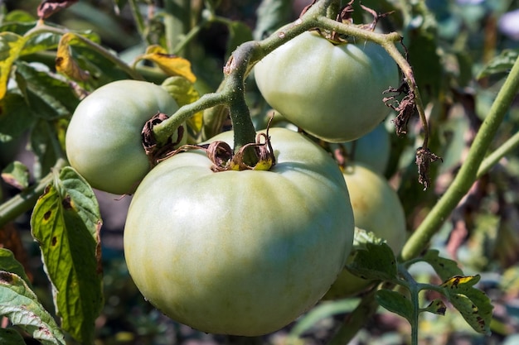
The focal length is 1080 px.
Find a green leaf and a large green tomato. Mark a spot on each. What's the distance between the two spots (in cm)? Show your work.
Green leaf: at (70, 251), depth ~ 48.1 cm
Large green tomato: at (240, 237), depth ~ 38.8 cm
Difference in the image plane ~ 7.8 cm
Depth difference = 48.1 - 38.8 = 9.3 cm
Straight-line distance = sqrt(difference in the image plane**2 + depth difference**2) = sqrt(7.8**2 + 9.3**2) = 12.1 cm
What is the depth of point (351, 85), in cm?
42.8
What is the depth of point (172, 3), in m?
0.657
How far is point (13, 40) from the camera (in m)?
0.505
